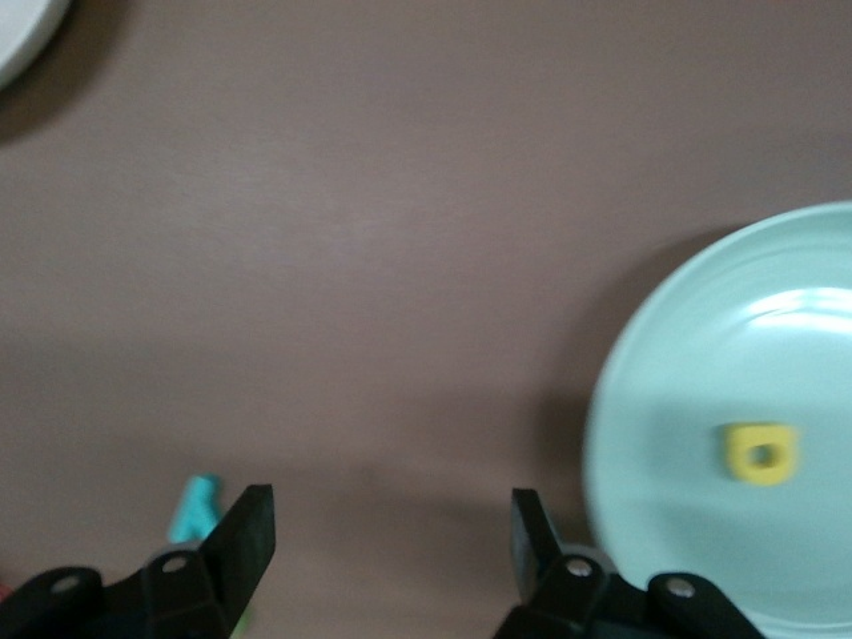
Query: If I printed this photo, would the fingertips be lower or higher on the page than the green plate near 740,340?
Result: In the photo, the fingertips appear lower than the green plate near 740,340.
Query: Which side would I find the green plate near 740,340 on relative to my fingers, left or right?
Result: In this image, the green plate near 740,340 sits on the gripper's right.
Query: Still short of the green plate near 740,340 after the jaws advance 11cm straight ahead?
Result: nope
